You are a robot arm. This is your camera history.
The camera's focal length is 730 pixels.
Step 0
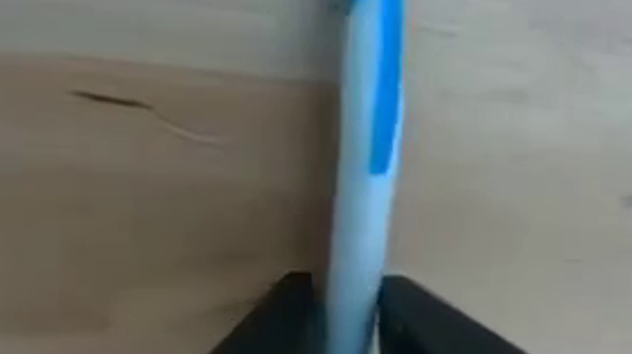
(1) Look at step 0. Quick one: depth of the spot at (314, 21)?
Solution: 0.096 metres
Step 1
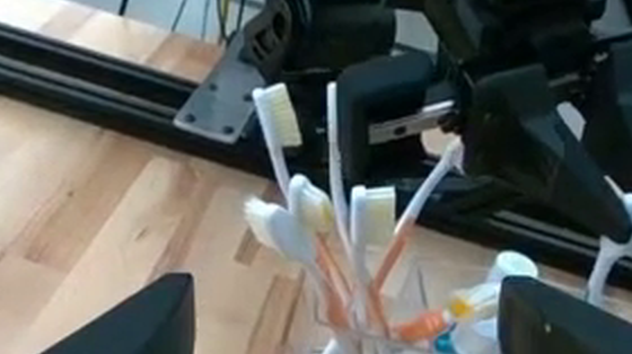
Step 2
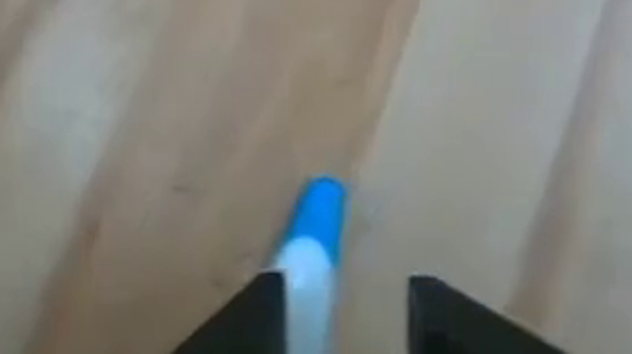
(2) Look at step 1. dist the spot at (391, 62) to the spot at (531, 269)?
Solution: 0.141 metres
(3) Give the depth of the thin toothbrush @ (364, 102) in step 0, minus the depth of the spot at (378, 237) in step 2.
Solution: -0.038 metres
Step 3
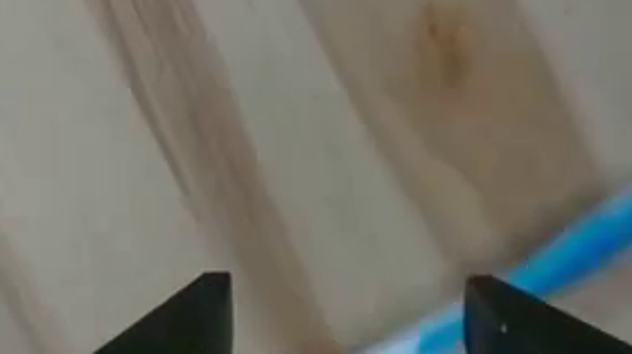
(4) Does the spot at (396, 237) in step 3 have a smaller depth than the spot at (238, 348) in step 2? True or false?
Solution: False
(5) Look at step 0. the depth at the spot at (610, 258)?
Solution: 0.126 metres
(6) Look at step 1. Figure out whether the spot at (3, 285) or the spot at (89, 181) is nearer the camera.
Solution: The spot at (3, 285)
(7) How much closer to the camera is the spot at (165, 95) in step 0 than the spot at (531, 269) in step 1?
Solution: 0.283 metres
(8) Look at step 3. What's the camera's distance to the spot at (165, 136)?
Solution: 0.173 metres
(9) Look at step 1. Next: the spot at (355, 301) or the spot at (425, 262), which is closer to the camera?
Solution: The spot at (355, 301)
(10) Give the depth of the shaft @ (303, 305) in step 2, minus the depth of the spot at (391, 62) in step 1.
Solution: -0.182 metres
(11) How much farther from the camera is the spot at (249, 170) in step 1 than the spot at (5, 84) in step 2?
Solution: 0.449 metres
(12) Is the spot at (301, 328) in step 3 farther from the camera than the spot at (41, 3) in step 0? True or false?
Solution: True
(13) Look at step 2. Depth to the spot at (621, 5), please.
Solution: 0.162 metres
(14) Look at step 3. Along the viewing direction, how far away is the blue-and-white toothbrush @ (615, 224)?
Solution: 0.166 metres
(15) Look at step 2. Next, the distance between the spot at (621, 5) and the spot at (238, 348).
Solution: 0.125 metres
